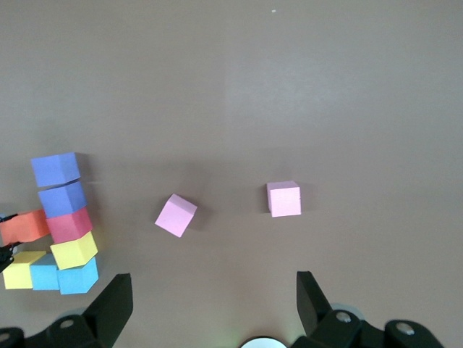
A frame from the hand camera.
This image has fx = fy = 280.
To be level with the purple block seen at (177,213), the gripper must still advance 42.7 centimeters.
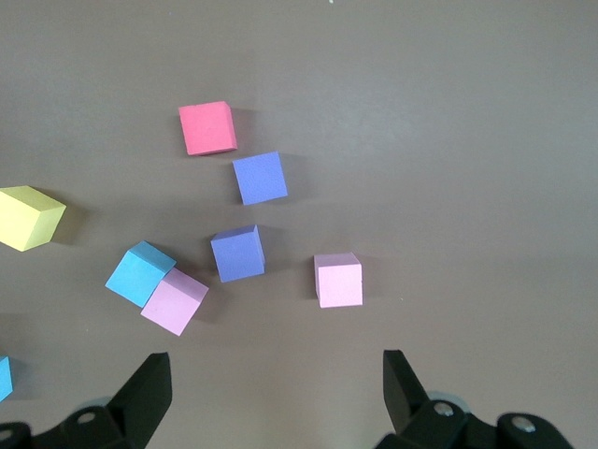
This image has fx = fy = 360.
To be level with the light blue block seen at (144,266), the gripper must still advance 32.8 centimeters.
